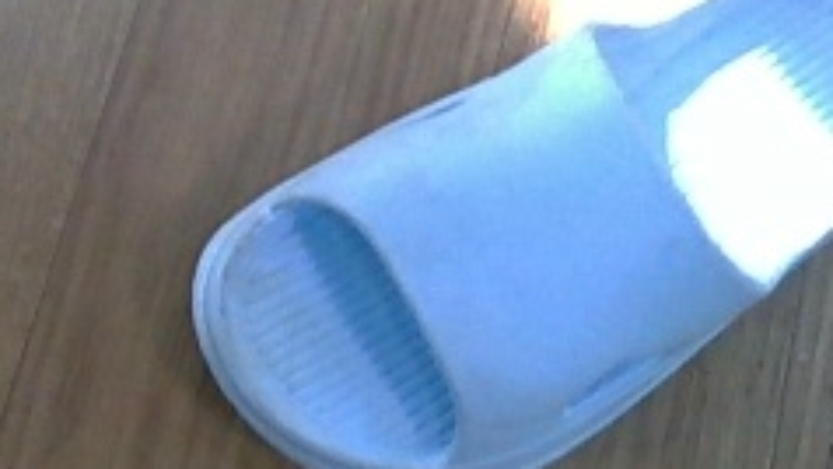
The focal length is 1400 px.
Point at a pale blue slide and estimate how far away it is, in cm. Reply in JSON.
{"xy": [467, 288], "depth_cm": 37.1}
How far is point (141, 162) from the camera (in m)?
0.42
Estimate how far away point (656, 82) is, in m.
0.41
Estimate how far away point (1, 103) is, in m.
0.42
